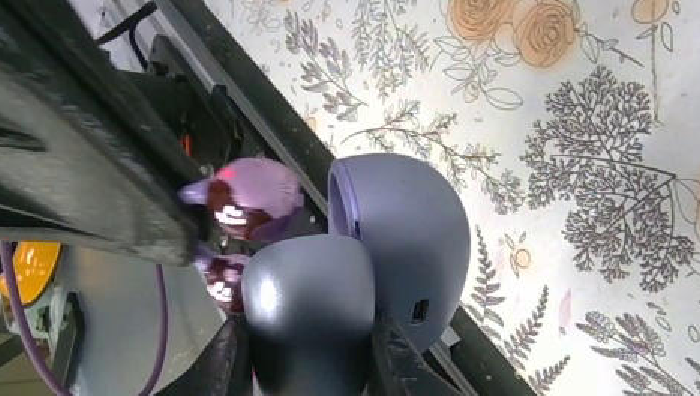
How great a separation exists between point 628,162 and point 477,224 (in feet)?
0.237

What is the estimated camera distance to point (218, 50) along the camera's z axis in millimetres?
513

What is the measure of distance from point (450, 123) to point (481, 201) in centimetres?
4.2

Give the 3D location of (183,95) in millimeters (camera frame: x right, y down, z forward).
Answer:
(-134, -82, 520)

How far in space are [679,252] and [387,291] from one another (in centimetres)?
13.2

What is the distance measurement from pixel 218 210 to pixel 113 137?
0.024 m

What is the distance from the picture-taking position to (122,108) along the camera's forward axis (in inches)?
5.01

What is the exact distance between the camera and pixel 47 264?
0.881 m

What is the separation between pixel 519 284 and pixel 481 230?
0.099ft

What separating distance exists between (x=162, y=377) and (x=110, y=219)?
0.481m

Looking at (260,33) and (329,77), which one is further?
(260,33)

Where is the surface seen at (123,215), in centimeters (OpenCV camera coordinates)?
(-4.6, 0.4, 13.0)

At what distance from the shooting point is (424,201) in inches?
5.27

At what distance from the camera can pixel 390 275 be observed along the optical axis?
13.3cm

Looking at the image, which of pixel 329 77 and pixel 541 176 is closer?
pixel 541 176

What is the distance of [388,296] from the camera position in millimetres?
134

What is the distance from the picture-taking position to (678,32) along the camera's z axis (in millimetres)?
225

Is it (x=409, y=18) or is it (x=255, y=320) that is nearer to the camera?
(x=255, y=320)

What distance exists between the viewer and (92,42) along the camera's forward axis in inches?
5.06

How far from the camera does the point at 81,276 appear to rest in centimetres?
80.4

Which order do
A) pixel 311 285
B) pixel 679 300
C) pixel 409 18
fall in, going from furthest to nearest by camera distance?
pixel 409 18 > pixel 679 300 > pixel 311 285

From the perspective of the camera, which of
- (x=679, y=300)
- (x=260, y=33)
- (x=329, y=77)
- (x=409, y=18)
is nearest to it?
(x=679, y=300)

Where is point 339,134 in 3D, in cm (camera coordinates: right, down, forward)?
(-0.7, -3.6, 37.5)
